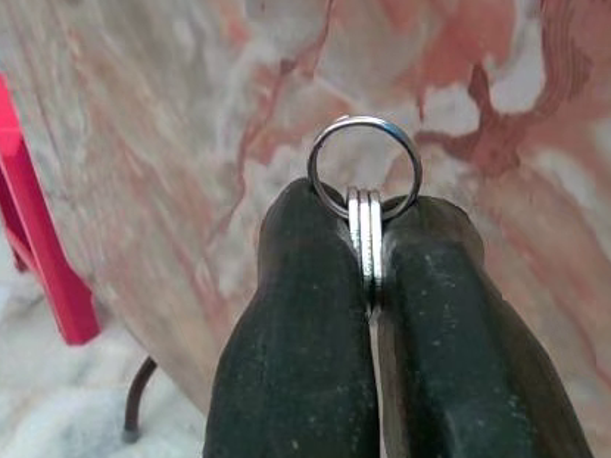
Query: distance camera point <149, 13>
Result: 0.398 metres
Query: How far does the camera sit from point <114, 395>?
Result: 1.114 metres
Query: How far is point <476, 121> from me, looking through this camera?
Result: 0.232 metres
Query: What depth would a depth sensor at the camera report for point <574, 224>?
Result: 0.221 metres
